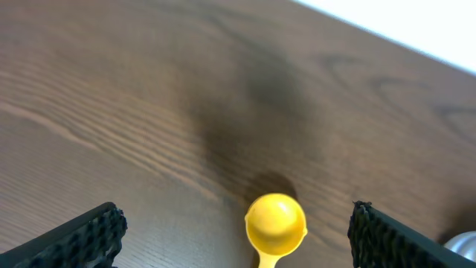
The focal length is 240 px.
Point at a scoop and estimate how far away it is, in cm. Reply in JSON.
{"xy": [275, 218], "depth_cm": 27.2}
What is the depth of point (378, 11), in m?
0.37
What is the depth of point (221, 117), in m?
0.32
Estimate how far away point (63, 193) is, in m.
0.27
